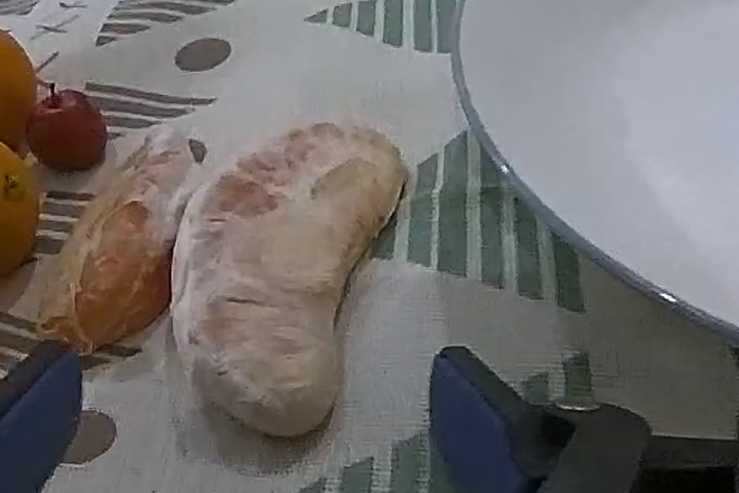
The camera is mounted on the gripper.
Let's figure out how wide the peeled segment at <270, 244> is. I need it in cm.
4.0 centimetres.

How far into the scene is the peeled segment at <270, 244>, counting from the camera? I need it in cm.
20.1 centimetres.

